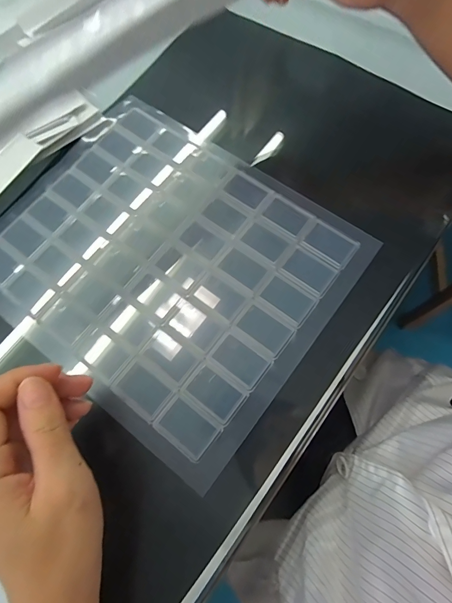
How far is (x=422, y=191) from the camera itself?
39.5 cm

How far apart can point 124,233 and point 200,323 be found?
105 millimetres

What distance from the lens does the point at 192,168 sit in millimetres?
316

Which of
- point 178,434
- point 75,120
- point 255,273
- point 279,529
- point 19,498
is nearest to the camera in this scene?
point 19,498

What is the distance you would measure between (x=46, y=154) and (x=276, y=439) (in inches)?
17.31

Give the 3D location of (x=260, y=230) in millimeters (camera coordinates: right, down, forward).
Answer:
(28, -60, 298)

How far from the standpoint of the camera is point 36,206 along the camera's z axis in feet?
0.992

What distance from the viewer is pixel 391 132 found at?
387 mm

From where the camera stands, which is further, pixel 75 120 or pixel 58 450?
pixel 75 120

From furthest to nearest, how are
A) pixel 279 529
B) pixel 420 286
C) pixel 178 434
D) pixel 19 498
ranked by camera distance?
pixel 420 286 → pixel 279 529 → pixel 178 434 → pixel 19 498

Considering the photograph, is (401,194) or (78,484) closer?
(78,484)

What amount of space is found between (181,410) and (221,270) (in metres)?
0.114

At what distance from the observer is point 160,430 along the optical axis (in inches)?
9.44

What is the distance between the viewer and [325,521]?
0.276 metres

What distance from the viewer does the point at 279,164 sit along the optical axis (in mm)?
454

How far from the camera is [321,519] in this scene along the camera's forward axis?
27.7 centimetres

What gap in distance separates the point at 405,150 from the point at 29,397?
0.420 m

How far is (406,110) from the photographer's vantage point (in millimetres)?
372

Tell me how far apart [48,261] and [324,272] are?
0.230m

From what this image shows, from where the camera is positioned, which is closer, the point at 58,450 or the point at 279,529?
the point at 58,450

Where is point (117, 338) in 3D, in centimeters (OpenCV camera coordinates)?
(-8.6, 2.9, 26.2)

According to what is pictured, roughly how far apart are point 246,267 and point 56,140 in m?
0.221

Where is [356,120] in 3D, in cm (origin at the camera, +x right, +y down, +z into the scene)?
(14.2, -19.9, 39.8)
